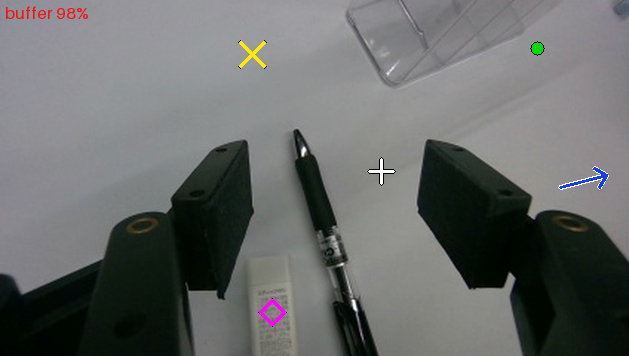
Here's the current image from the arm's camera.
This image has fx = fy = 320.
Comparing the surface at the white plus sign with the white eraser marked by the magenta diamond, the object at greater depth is the surface at the white plus sign.
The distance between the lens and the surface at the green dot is 9.1 inches.
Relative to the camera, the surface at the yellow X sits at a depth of 7.3 inches.
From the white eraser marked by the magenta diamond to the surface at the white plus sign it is 3.8 inches.
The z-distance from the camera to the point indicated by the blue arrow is 8.5 inches.
